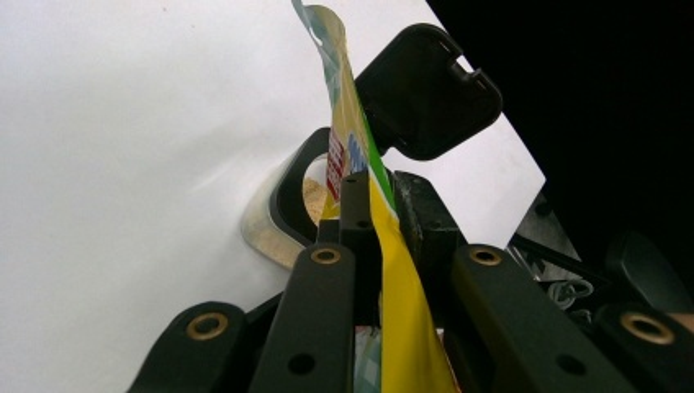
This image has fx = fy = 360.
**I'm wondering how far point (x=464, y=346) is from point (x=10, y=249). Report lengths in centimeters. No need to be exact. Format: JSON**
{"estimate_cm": 24}

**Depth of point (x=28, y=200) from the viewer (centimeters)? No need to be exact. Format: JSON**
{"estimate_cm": 20}

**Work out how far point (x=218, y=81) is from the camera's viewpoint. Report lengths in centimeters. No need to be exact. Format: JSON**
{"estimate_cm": 28}

